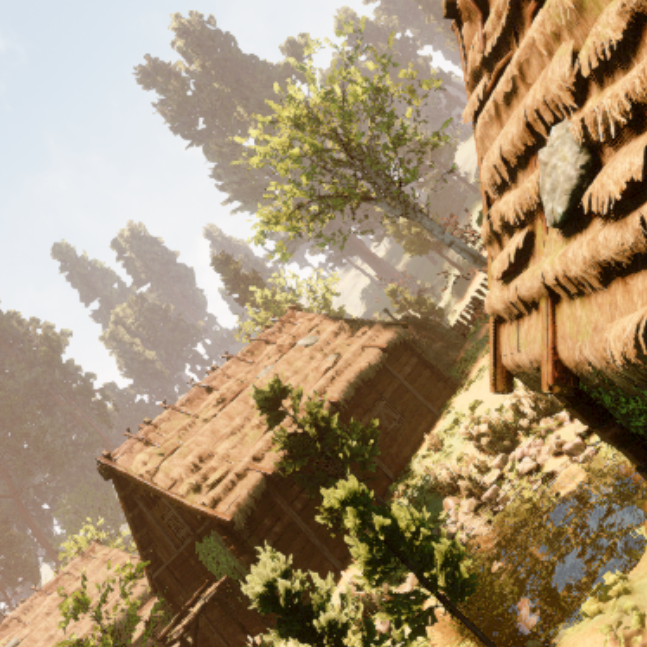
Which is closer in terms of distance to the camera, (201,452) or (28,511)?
(201,452)

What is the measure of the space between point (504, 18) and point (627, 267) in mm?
3882

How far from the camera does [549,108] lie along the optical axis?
21.2 feet

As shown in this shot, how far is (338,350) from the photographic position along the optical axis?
991 inches

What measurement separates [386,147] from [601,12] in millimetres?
22428

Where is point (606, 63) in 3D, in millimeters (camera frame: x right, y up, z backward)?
(2558, 2430, -5222)

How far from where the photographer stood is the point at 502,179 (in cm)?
827

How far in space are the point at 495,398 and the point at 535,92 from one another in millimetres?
16023

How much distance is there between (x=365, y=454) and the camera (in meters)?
16.9

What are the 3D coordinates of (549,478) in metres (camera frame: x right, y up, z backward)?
(5.29, -3.54, -15.37)

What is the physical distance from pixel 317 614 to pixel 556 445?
8751 millimetres

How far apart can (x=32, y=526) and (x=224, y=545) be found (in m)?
61.9

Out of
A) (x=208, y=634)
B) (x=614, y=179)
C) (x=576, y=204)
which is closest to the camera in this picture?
(x=614, y=179)

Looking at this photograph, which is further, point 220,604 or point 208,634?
point 208,634

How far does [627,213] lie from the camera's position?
4.93 m

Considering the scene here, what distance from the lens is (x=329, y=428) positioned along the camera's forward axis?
17.5 metres

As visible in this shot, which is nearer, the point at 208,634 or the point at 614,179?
the point at 614,179

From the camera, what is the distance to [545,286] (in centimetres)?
687

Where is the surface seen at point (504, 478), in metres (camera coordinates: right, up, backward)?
(4.80, -4.06, -17.36)

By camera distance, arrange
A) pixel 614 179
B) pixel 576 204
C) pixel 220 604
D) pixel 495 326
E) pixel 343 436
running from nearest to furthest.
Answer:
pixel 614 179 < pixel 576 204 < pixel 495 326 < pixel 343 436 < pixel 220 604

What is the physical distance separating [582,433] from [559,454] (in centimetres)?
83

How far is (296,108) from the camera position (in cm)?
2766

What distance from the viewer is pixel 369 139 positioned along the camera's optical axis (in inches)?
1188
